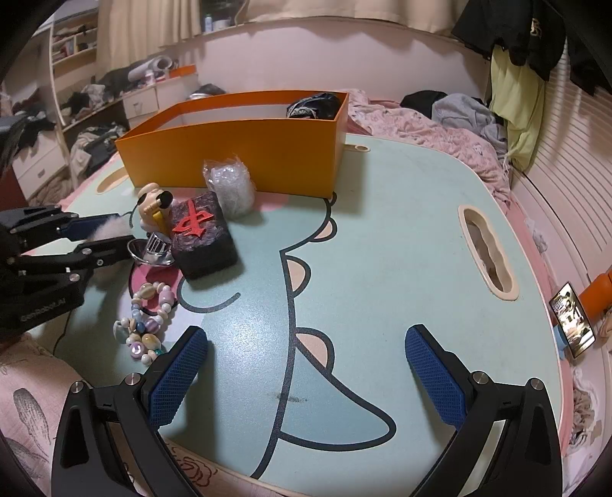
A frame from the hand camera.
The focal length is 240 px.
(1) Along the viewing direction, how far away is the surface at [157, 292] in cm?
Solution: 14.2 cm.
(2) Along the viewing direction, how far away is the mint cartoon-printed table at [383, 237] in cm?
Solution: 17.7 cm.
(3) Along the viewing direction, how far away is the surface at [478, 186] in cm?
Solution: 23.0 cm.
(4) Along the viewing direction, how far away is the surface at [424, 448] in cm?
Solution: 8.4 cm.
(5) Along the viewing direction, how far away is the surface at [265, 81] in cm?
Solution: 124.6 cm.
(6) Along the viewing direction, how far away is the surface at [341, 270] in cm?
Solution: 15.8 cm.
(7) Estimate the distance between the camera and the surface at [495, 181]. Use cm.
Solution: 61.9 cm.
